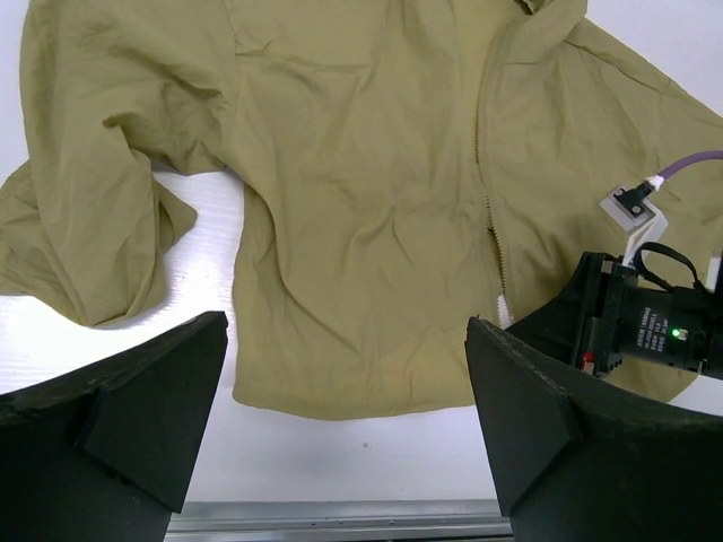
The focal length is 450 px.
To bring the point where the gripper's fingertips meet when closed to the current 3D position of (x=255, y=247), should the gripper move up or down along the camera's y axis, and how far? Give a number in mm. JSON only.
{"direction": "up", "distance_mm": 38}

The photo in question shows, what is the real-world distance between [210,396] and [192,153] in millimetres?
259

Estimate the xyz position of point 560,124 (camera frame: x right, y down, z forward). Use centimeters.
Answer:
(22.3, -16.8, 49.3)

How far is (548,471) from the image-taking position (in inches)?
3.30

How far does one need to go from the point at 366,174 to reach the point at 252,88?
115 millimetres

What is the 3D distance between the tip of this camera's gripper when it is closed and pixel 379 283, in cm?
24.4

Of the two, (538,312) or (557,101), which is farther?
(557,101)

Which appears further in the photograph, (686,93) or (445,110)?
(686,93)

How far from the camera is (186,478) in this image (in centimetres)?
12.0

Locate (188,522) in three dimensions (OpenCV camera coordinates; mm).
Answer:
(-128, 183, 325)

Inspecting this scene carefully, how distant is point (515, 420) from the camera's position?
0.101 meters

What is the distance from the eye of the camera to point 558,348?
36.8cm

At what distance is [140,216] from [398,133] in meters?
0.230

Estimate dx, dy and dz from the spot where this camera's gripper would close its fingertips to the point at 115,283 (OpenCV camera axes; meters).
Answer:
(-0.155, -0.011, 0.140)

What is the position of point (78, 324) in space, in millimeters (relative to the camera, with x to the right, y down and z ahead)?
(-204, 36, 317)

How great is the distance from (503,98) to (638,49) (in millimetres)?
258

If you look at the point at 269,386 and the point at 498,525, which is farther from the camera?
the point at 498,525

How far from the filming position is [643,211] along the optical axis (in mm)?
344

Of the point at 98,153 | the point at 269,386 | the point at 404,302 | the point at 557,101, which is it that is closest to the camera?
the point at 98,153

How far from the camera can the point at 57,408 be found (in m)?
0.071

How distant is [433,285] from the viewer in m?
0.411

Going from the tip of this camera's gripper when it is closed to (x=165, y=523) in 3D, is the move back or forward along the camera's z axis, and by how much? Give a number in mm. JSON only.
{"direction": "back", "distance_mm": 42}

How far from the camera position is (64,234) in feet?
0.932

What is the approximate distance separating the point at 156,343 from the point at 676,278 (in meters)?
0.529

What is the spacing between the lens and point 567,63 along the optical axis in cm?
52.0

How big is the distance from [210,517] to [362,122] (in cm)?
33.9

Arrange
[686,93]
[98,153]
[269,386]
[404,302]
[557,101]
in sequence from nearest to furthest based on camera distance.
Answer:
[98,153]
[269,386]
[404,302]
[557,101]
[686,93]
